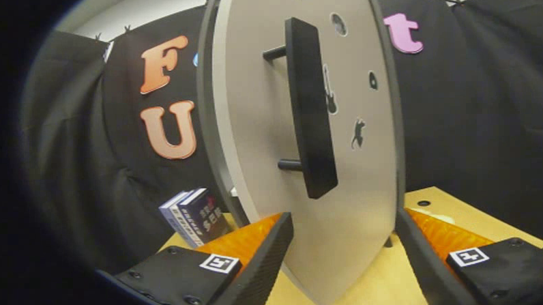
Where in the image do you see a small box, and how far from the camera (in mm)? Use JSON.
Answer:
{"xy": [194, 218], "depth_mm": 624}

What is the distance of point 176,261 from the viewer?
8.4 cm

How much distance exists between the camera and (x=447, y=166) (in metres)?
0.854

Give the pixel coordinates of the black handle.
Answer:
(311,110)

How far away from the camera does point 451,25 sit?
70.6cm

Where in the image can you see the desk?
[376,294]

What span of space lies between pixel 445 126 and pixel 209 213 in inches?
43.48

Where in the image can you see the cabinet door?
[267, 89]

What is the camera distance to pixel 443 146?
2.770 feet

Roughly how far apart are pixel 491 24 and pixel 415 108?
752 millimetres

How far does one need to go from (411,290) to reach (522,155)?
3.076ft

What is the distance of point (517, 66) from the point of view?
0.468 meters

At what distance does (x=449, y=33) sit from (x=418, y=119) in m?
0.597

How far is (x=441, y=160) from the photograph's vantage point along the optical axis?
0.860 m

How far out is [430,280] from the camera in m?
0.067

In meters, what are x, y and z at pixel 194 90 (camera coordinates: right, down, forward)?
(-0.342, -0.284, 0.879)

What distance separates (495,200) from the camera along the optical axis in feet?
2.335

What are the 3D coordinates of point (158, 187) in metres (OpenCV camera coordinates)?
(-0.567, 0.195, 0.988)
